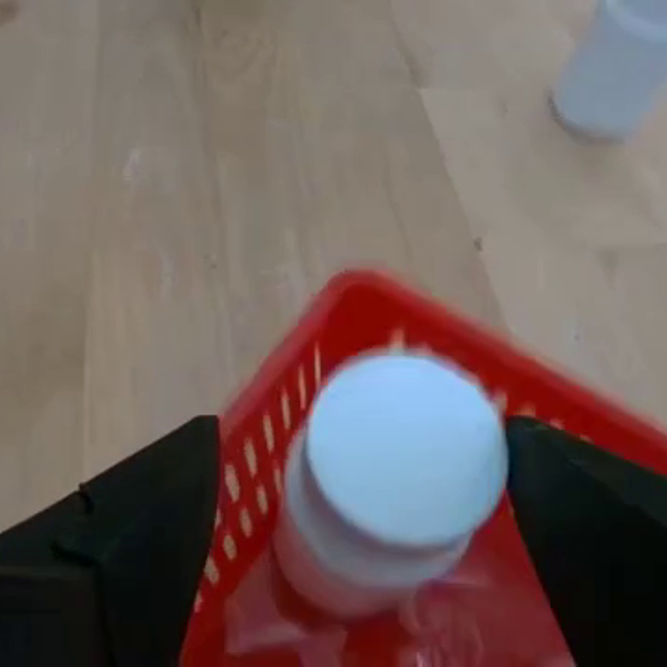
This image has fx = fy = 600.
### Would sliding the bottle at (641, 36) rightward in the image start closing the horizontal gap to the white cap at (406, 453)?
no

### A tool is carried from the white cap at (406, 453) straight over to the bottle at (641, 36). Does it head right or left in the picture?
right

